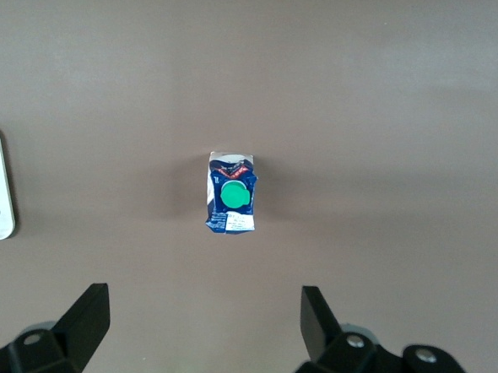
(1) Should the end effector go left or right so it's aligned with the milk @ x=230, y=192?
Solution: right
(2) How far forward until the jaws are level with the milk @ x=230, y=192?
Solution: 0.238 meters
